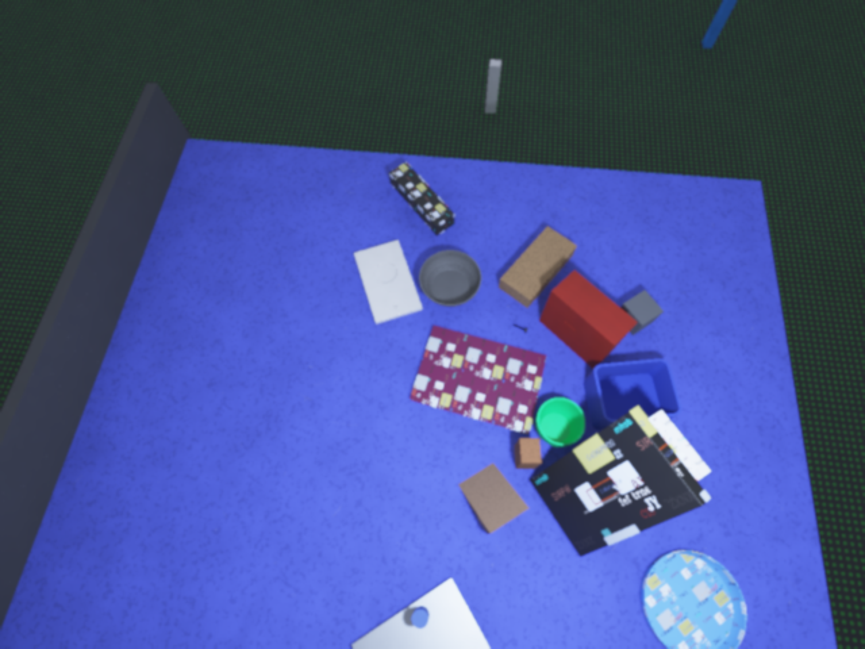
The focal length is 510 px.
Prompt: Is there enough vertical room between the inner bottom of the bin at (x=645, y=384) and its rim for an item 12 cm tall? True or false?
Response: false

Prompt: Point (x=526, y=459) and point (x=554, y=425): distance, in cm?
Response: 10 cm

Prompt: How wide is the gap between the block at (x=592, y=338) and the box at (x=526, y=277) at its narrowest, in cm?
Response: 3 cm

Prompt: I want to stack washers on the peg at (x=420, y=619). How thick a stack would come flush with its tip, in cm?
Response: 4 cm

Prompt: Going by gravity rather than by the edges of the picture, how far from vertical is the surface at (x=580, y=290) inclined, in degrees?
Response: 90 deg

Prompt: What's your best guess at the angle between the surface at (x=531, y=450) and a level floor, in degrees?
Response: 0 deg

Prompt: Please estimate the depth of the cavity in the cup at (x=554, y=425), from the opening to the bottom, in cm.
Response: 5 cm

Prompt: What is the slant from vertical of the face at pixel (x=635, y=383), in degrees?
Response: 90 deg

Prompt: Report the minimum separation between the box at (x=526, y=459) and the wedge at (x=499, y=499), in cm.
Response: 2 cm

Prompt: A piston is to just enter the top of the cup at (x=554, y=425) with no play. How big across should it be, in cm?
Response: 6 cm

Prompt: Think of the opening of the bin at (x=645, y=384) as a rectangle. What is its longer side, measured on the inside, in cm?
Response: 10 cm

